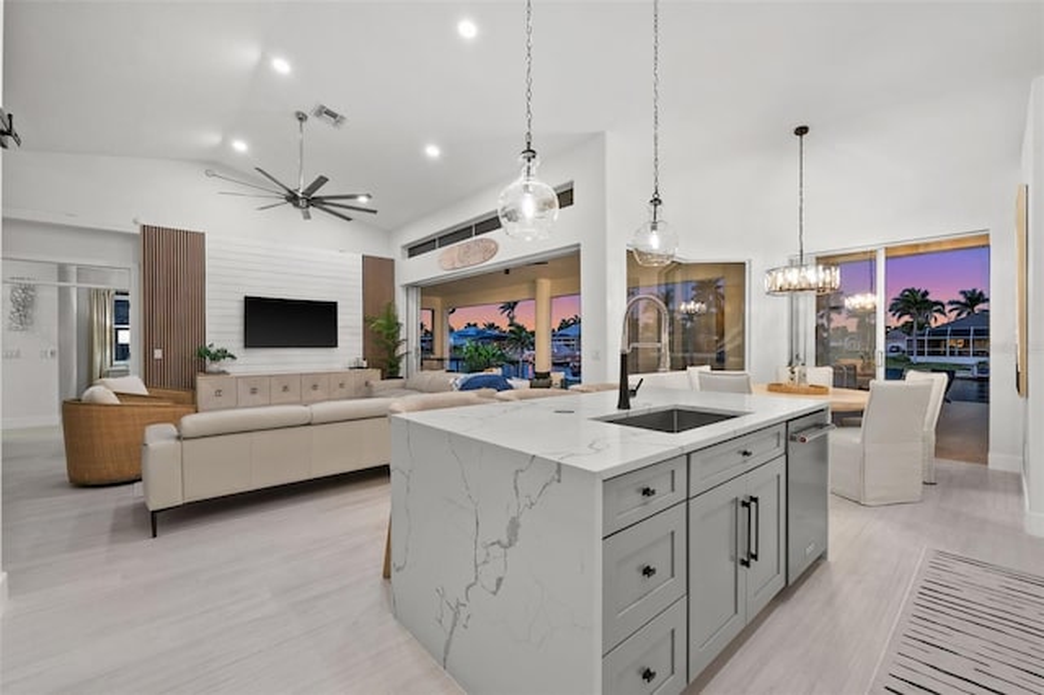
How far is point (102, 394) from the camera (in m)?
3.807
